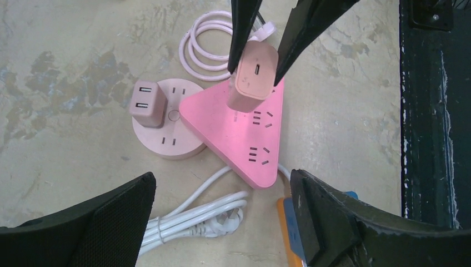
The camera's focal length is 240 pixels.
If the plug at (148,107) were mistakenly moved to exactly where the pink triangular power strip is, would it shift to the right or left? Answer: Right
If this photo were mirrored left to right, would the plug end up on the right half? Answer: Yes
